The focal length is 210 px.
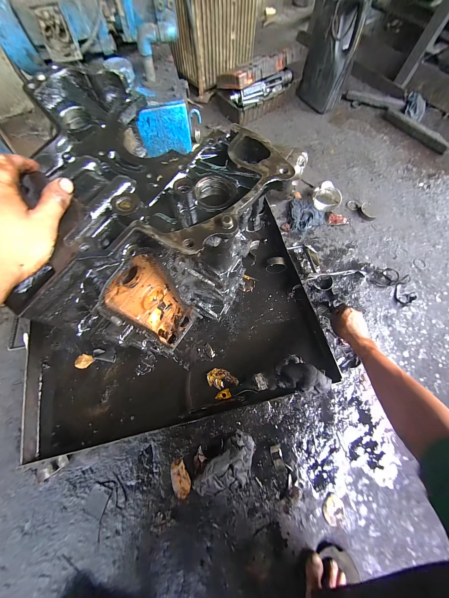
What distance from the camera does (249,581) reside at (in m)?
0.47

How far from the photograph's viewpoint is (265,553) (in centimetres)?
48.5

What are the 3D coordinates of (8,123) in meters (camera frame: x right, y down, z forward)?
(-1.038, -0.842, 1.027)

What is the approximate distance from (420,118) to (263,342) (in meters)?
1.35

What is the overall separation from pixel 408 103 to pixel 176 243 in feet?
5.01

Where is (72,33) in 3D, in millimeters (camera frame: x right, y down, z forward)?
(-383, -672, 542)

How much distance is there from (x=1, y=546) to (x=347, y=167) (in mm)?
1640

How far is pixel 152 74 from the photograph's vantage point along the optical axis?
59.3cm

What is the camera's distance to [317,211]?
827 millimetres

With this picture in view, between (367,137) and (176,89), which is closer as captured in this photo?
(176,89)

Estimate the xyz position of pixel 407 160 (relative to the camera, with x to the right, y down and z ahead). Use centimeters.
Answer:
(81.5, -62.0, 95.5)

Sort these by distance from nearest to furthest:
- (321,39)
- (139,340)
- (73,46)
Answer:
(139,340), (73,46), (321,39)

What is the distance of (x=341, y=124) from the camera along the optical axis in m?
1.04

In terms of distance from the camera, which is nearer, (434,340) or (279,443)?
(279,443)

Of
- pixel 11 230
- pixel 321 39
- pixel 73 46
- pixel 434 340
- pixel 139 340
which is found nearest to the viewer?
pixel 11 230

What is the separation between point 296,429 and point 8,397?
2.674 ft

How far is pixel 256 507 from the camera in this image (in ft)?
1.69

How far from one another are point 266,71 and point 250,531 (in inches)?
62.20

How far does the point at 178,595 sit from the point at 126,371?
0.50m

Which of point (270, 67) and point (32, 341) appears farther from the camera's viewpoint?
point (270, 67)

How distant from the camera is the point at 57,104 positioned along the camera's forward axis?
319mm

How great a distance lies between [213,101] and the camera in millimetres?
1078

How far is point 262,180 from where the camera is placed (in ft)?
0.81
